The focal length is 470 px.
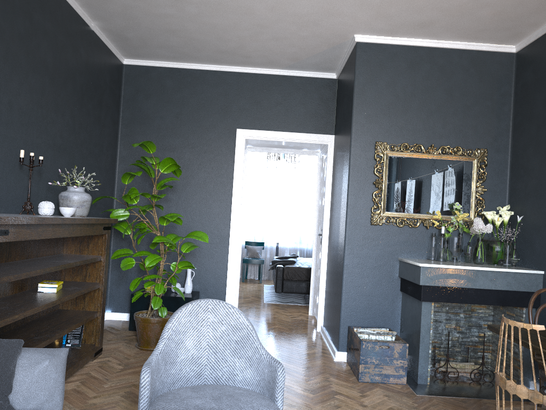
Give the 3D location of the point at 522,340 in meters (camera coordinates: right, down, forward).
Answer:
(1.23, 0.63, 2.33)

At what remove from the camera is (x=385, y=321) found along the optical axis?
14.3ft

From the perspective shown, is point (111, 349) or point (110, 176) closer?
point (111, 349)

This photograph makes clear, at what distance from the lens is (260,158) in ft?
32.9

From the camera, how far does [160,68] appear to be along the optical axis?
18.0ft

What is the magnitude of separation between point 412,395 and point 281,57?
139 inches

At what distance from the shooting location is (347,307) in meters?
4.35

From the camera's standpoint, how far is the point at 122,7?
4105 mm

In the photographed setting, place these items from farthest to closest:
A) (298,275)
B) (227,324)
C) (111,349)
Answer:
1. (298,275)
2. (111,349)
3. (227,324)

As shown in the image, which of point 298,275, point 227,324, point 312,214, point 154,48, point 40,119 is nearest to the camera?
point 227,324

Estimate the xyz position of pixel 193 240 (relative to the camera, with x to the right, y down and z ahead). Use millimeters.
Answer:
(-916, 323, 5469)

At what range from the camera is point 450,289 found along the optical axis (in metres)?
3.79

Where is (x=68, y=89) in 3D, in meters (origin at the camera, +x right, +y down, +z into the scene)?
(-1.75, -1.06, 4.06)

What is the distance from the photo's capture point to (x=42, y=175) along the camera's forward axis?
12.1 ft

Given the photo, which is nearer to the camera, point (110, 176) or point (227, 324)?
point (227, 324)

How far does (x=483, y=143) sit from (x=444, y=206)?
0.70m

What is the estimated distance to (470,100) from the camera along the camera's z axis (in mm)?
4410

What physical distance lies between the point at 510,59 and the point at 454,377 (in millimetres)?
2933

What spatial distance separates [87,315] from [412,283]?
2.71 m

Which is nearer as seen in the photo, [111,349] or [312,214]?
[111,349]

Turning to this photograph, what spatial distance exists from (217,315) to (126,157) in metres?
3.58

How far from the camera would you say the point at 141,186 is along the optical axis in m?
5.47

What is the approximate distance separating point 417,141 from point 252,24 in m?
1.85
